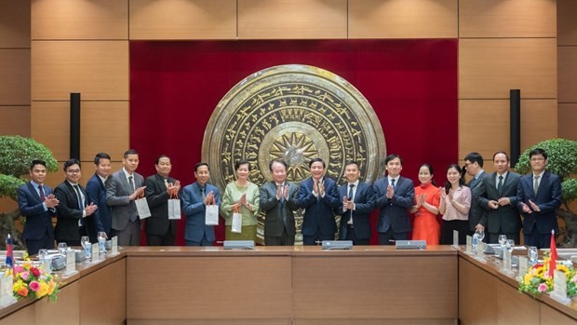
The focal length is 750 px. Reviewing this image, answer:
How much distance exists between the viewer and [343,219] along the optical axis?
19.5ft

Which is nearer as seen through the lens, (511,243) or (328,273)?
(511,243)

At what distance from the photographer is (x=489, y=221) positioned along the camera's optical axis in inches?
230

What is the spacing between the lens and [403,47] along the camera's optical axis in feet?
22.4

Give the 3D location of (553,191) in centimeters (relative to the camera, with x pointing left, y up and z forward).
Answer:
(-195, -21, 555)

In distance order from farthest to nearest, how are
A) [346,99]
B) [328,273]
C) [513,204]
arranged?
[346,99] > [513,204] > [328,273]

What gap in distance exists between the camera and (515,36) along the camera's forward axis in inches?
263

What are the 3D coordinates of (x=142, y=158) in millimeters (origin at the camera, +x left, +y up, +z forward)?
(1310, 33, 6785)

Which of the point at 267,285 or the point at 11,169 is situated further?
the point at 11,169

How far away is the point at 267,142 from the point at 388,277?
2.42 meters

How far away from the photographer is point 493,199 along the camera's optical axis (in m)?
5.85

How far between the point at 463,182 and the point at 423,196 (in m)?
0.40

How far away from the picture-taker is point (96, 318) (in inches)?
162

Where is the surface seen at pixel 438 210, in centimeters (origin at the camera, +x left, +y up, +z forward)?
(-118, -38, 592)

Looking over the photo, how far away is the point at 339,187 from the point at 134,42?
2.28m

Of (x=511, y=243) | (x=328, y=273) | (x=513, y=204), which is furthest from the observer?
(x=513, y=204)

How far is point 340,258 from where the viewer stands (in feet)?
15.9

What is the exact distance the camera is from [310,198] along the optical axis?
19.1 ft

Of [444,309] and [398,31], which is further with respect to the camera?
[398,31]

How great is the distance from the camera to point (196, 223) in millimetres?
5891

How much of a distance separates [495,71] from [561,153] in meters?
1.11

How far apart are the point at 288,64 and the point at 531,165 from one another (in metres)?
2.35

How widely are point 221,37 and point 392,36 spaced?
4.97ft
